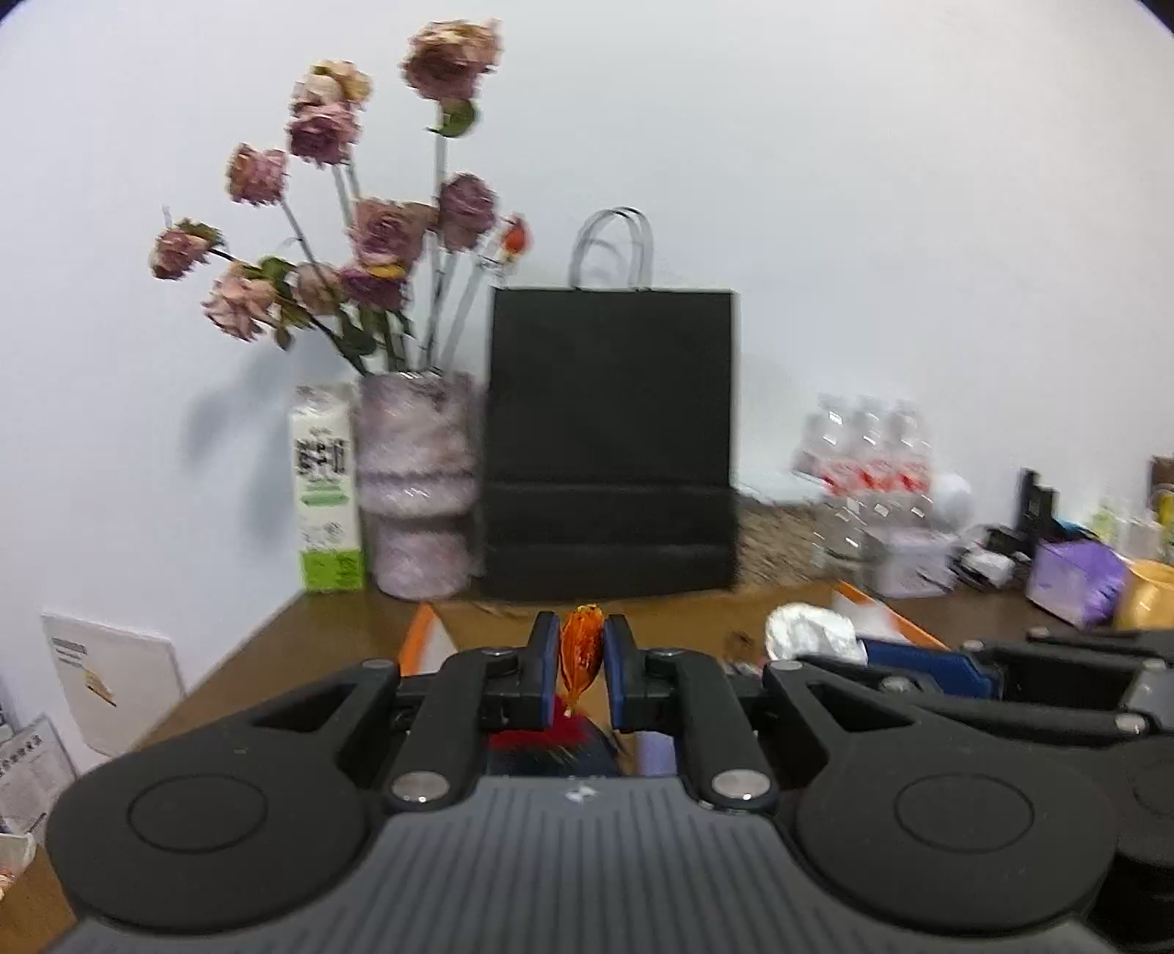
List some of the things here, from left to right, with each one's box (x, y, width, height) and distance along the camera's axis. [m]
- dried pink flower: [149, 227, 63, 53], 0.404 m
- dried pink flower: [203, 262, 75, 79], 0.398 m
- dried pink flower: [227, 143, 60, 62], 0.394 m
- dried pink flower: [288, 102, 71, 64], 0.344 m
- white green milk carton: [291, 385, 74, 207], 0.554 m
- dried pink flower: [294, 263, 52, 53], 0.505 m
- dried pink flower: [338, 263, 66, 48], 0.425 m
- dried pink flower: [349, 198, 86, 75], 0.406 m
- marbled flower vase: [357, 372, 119, 228], 0.536 m
- open cardboard box: [399, 582, 547, 150], 0.405 m
- dried pink flower: [402, 20, 98, 81], 0.300 m
- dried pink flower: [439, 173, 57, 78], 0.434 m
- clear plastic bottle: [812, 395, 52, 169], 0.575 m
- clear plastic bottle: [853, 397, 42, 135], 0.633 m
- clear plastic bottle: [889, 401, 43, 128], 0.635 m

